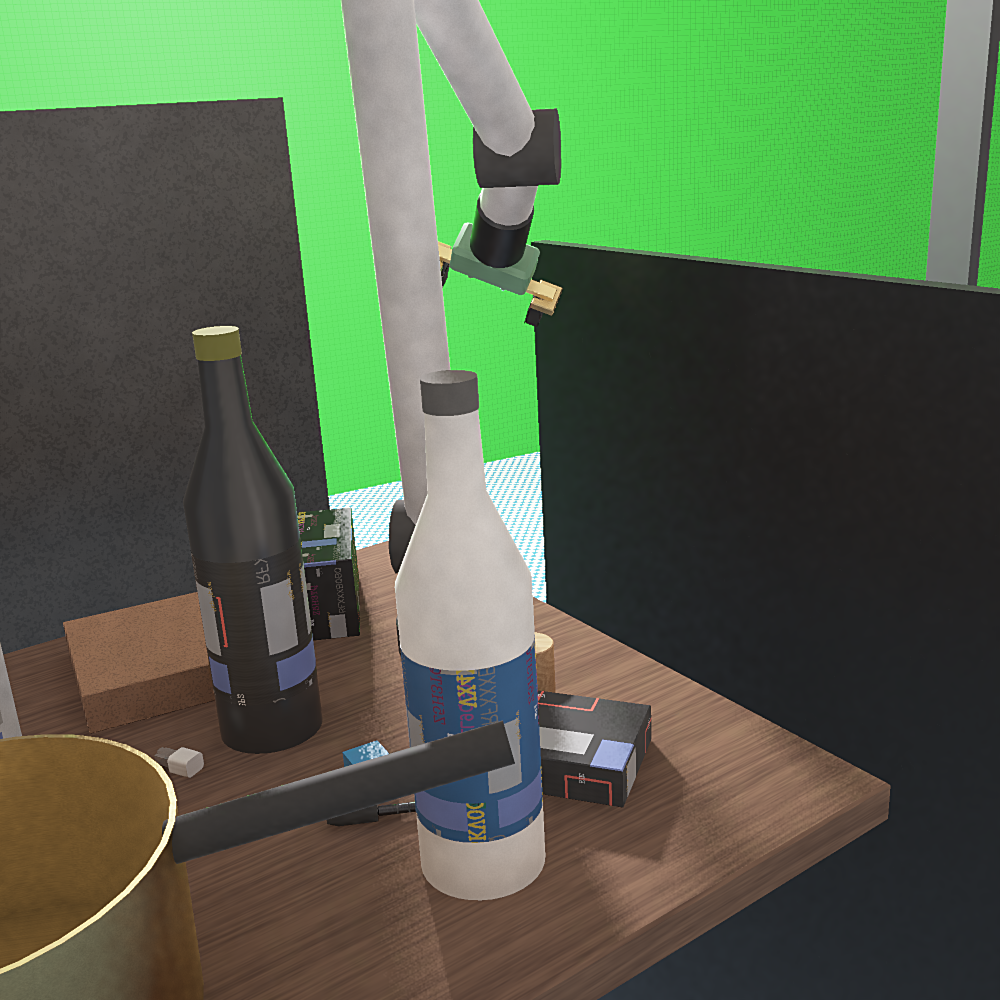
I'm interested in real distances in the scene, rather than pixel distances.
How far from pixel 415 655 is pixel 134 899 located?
0.184 m

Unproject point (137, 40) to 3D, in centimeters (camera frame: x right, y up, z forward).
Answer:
(-105.2, 133.4, 320.0)

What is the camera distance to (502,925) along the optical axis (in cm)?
61.8

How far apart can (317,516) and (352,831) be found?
0.399m

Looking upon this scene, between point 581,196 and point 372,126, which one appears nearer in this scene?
point 372,126

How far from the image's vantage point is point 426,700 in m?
0.602

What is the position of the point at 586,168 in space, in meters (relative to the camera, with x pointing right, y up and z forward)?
(0.313, 1.198, 3.986)

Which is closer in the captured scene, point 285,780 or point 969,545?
point 285,780

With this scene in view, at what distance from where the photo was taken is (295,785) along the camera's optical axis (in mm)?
537

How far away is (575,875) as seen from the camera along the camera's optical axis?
25.74 inches

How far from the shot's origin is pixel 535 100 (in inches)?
150.45

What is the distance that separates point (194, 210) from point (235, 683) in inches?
24.68

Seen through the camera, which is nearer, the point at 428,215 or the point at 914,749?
the point at 428,215

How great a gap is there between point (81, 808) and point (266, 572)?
19.6 cm

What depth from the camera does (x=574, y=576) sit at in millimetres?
1284

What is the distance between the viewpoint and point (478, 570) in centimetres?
57.7

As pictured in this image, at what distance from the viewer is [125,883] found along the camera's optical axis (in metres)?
0.636

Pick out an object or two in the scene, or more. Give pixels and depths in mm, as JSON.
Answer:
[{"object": "bottle", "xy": [248, 566], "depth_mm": 748}]
